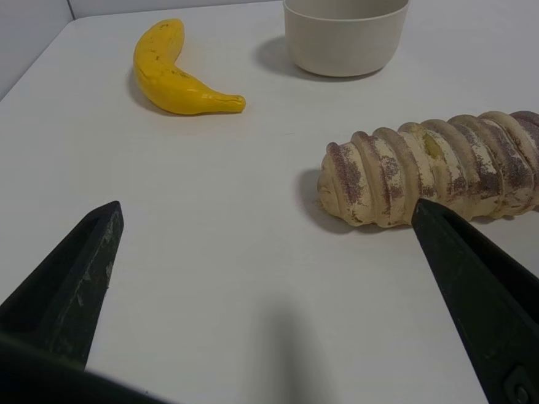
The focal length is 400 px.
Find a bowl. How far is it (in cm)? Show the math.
Position in the image: (346, 34)
Edges: (286, 38), (400, 38)
Size in pixels = 400 − 286 = 114 px
True size ≈ 10.1 cm
Depth = focal length × true size / size in pixels = 400 × 10.1 / 114 = 35.4 cm
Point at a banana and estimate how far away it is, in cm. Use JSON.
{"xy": [171, 75], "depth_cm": 33.3}
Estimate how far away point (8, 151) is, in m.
0.33
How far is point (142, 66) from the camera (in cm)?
34.7
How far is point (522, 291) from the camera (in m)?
0.08
